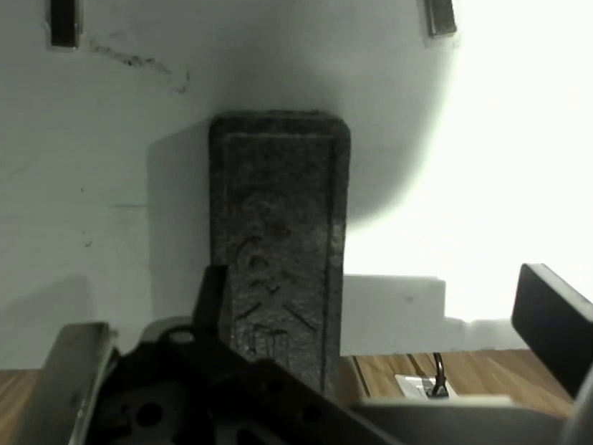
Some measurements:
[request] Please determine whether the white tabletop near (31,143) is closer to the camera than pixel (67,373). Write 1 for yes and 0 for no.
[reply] 0
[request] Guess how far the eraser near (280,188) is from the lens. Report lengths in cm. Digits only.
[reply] 18.3
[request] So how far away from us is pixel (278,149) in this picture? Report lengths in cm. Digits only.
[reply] 18.1
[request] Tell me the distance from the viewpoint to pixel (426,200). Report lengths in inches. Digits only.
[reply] 8.4
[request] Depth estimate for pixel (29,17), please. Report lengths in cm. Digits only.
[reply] 19.7
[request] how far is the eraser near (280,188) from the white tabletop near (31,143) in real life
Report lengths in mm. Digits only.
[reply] 104
